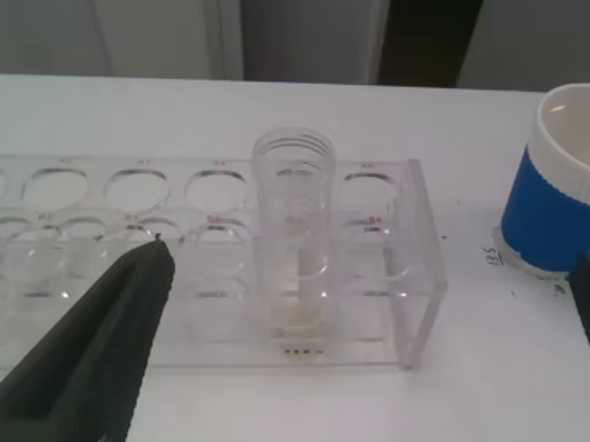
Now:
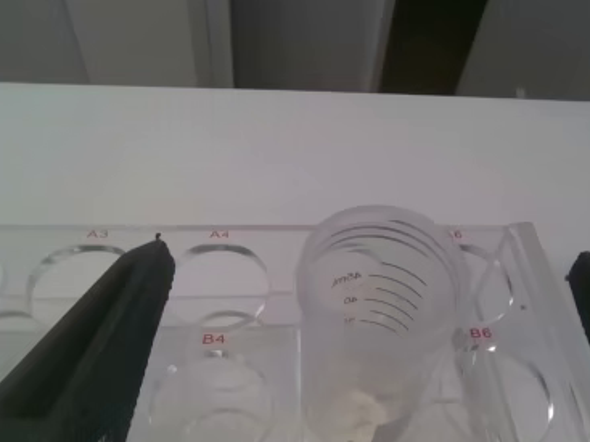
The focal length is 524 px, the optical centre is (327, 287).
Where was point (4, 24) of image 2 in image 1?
[38, 22]
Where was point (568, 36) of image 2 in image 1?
[559, 37]
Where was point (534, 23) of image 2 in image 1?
[527, 25]
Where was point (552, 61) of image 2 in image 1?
[544, 61]
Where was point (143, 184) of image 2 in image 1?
[167, 146]
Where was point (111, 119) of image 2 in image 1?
[144, 100]
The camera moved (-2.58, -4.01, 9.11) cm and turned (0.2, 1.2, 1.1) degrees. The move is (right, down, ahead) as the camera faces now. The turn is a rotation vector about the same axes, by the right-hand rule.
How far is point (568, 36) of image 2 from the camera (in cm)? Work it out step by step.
In image 1: (559, 37)
Lens distortion: small
With the camera's turn undone = (559, 37) rotated by (-0.2, -1.2, -1.1) degrees = (541, 37)
Shift in x = 541 − 568 = -27 px
Pixels from centre = 541 − 327 = 214 px
Depth = (focal length × move right − pixels from centre × move ahead) ÷ shift = (524 × (-2.58) − 214 × 9.11) ÷ (-27) = (-1351.92 − 1949.54) ÷ (-27) = -3301.46 ÷ (-27) = 122.3 cm
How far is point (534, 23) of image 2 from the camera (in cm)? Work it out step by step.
In image 1: (527, 25)
Lens distortion: small
With the camera's turn undone = (527, 25) rotated by (-0.2, -1.2, -1.1) degrees = (509, 26)
Shift in x = 509 − 534 = -25 px
Pixels from centre = 509 − 327 = 182 px
Depth = (focal length × move right − pixels from centre × move ahead) ÷ shift = (524 × (-2.58) − 182 × 9.11) ÷ (-25) = (-1351.92 − 1658.02) ÷ (-25) = -3009.94 ÷ (-25) = 120.4 cm
